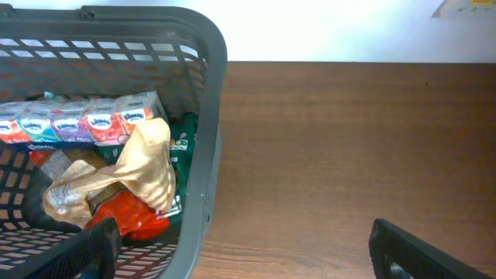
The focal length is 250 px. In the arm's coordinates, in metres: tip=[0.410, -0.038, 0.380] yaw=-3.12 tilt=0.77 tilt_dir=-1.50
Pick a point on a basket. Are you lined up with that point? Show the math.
Basket: pixel (91, 51)
Spot straight below the gripper: (256, 229)
Error right in the picture ≈ -0.218 m
Error up in the picture ≈ 0.225 m
Picture right, in the arm's axes = (cos(yaw), sin(yaw)) = (cos(-3.12), sin(-3.12)) = (-1.000, -0.022)
Picture up, in the arm's axes = (-sin(yaw), cos(yaw)) = (0.022, -1.000)
Move = error right × picture right + error up × picture up = -0.218 × (-1.000, -0.022) + 0.225 × (0.022, -1.000) = (0.223, -0.220) m
New position = tip + move = (0.410, -0.038) + (0.223, -0.220) = (0.633, -0.258) m
Length of the move = √(0.223² + (-0.220)²) = 0.313 m
Lined up (within 0.02 m)? 0.313 ≥ 0.02, so no
